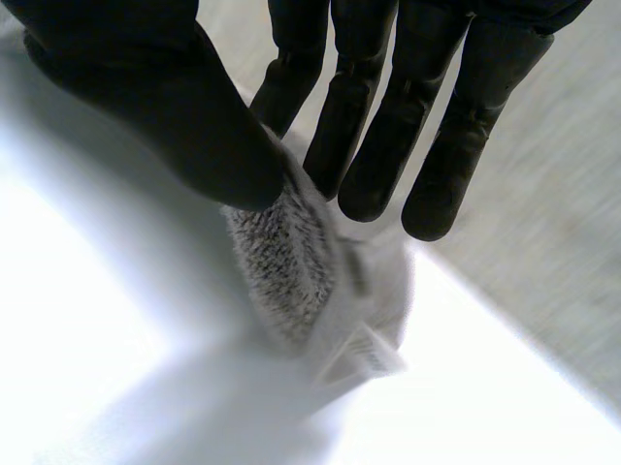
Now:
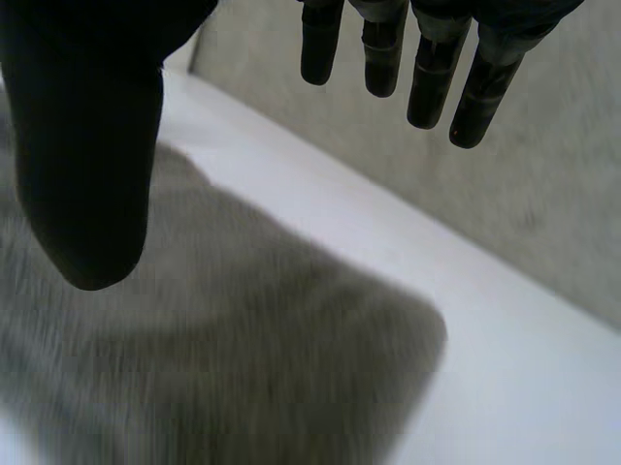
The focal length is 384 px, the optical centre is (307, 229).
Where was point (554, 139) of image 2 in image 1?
[490, 142]
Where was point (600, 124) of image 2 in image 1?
[531, 133]
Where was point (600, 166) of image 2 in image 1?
[526, 173]
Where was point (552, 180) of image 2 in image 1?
[483, 181]
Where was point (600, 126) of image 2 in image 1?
[531, 135]
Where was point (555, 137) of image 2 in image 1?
[492, 139]
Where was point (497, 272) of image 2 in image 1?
[417, 261]
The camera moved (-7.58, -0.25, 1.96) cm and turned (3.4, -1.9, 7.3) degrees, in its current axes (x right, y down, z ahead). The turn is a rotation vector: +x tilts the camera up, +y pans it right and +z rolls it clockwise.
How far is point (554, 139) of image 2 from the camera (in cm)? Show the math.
Match in image 1: (490, 142)
Lens distortion: small
Without the rotation = (490, 142) rotated by (-3.4, 1.9, -7.3) degrees = (492, 141)
Disparity in x = 492 - 554 = -62 px
Pixels from centre = 492 - 307 = 185 px
Depth = (focal length * move right - pixels from centre * move ahead) / disparity = (384 * (-7.58) - 185 * 1.96) / (-62) = (-2910.72 - 362.6) / (-62) = -3273.32 / (-62) = 52.8 cm
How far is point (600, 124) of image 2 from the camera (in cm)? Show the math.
Match in image 1: (531, 133)
Lens distortion: small
Without the rotation = (531, 133) rotated by (-3.4, 1.9, -7.3) degrees = (532, 127)
Disparity in x = 532 - 600 = -68 px
Pixels from centre = 532 - 307 = 225 px
Depth = (focal length * move right - pixels from centre * move ahead) / disparity = (384 * (-7.58) - 225 * 1.96) / (-68) = (-2910.72 - 441) / (-68) = -3351.72 / (-68) = 49.3 cm
